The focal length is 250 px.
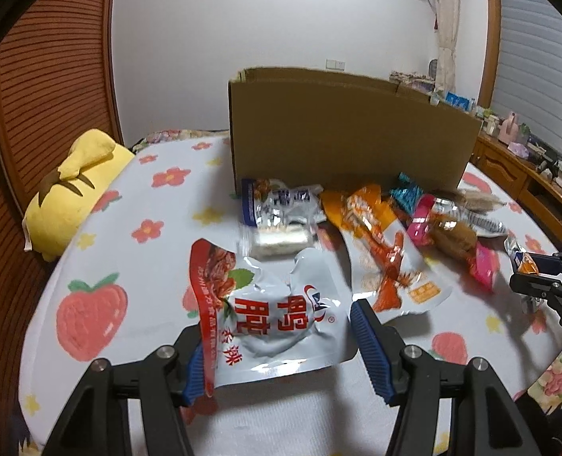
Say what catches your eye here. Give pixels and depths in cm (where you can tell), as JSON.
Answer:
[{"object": "orange pouch", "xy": [385, 251], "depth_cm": 17.6}, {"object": "red edge strip", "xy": [207, 321], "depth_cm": 8.8}, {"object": "upright brown cardboard box", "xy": [345, 132], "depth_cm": 22.0}, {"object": "clear-wrapped pale bar", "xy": [281, 241]}, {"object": "yellow plush cushion", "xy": [74, 191]}]

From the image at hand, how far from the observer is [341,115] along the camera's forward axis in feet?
0.682

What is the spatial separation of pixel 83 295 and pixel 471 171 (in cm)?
61.7

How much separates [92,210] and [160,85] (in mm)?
1931

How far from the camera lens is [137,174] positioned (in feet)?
1.003

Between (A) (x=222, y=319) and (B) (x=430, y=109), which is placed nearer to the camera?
(A) (x=222, y=319)

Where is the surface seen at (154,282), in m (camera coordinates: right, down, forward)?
(-0.099, 0.041, 0.169)

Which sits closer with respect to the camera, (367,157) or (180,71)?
(367,157)

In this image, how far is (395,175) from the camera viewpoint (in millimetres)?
260

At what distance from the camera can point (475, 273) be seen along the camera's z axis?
0.161 meters

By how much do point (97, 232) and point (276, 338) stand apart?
0.742 ft

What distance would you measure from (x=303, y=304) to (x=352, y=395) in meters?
0.067

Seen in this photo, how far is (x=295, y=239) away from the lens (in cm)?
19.2

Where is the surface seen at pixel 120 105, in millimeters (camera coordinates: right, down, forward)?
(-1397, -1077, 1593)

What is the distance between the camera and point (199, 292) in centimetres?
9.4

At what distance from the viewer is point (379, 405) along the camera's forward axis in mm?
105

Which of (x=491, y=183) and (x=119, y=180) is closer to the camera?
(x=119, y=180)

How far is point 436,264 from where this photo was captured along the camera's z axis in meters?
0.189
